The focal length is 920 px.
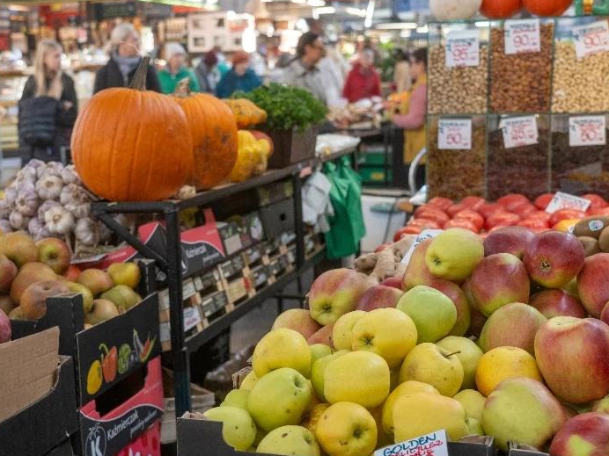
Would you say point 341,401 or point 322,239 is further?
point 322,239

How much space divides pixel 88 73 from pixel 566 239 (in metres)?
13.2

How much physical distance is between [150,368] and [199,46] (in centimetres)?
1481

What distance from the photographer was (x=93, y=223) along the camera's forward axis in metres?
3.82

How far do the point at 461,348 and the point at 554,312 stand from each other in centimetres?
26

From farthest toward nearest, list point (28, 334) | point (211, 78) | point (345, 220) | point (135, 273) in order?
1. point (211, 78)
2. point (345, 220)
3. point (135, 273)
4. point (28, 334)

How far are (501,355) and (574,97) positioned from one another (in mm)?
3134

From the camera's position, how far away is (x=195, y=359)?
4879mm

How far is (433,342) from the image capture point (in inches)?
77.0

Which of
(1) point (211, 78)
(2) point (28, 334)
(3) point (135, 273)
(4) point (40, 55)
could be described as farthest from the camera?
(1) point (211, 78)

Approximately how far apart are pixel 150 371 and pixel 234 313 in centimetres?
89

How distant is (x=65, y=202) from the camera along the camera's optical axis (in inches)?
149

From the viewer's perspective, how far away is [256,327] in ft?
21.8

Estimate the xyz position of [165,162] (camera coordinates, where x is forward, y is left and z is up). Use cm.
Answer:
(377, 57, 27)

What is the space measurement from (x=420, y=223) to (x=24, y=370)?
2.16 meters

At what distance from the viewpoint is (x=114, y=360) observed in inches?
124

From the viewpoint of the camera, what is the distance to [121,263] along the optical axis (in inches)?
141

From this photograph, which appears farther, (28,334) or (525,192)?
(525,192)

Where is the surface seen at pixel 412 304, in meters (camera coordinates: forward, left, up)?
(1.93, -0.22, -0.16)

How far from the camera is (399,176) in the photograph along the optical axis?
11894 mm

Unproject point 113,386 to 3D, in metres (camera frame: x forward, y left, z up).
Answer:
(3.40, 0.71, -0.59)

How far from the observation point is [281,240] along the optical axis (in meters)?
5.23
